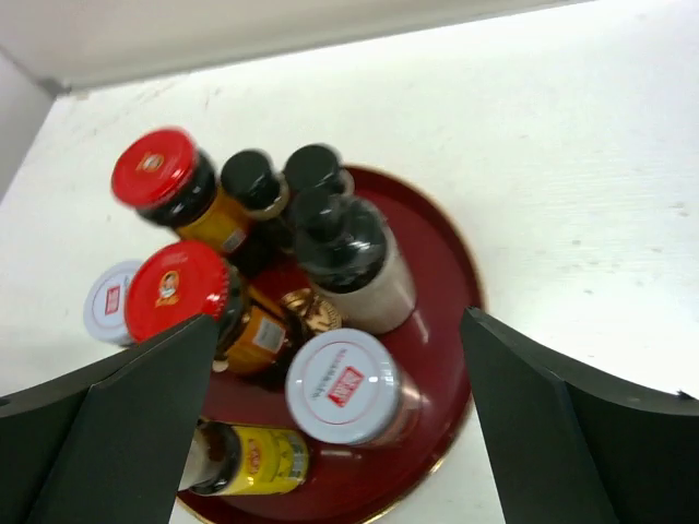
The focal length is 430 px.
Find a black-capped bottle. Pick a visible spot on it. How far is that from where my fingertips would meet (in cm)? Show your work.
Where the fingertips would meet: at (337, 321), depth ≈ 14.9 cm
Black-capped bottle: at (347, 253), depth ≈ 24.3 cm
Forward = object depth − fingertip depth = 24.3 − 14.9 = 9.4 cm
Right of the fingertips ≈ 0.3 cm
Down from the fingertips ≈ -2.6 cm
Straight-line distance = √(forward² + right² + down²) = √(9.4² + 0.3² + (-2.6)²) = 9.8 cm
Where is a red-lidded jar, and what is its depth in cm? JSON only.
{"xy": [186, 281], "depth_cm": 23.9}
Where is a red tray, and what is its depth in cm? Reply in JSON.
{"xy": [353, 485], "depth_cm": 29.5}
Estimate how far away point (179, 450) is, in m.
0.117
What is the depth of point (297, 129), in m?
0.464
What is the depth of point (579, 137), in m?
0.363
